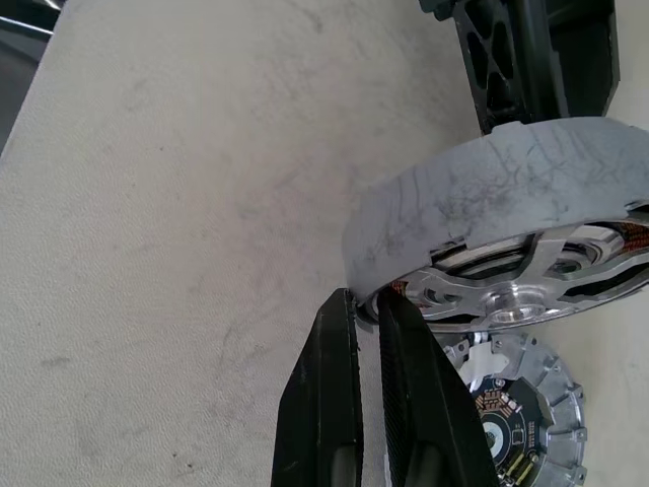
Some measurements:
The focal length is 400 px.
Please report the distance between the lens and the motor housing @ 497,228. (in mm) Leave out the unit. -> 66
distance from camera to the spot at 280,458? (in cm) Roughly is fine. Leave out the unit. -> 6
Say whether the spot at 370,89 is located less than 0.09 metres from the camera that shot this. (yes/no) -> No
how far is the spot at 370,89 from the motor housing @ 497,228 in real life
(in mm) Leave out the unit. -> 147
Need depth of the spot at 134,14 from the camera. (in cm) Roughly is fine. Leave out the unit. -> 17
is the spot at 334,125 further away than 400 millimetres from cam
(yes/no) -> No
